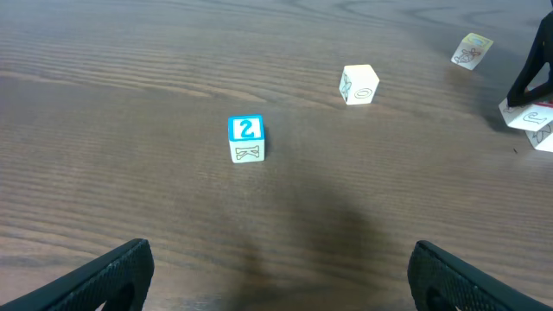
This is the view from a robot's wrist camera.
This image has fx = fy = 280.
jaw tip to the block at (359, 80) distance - 240mm.
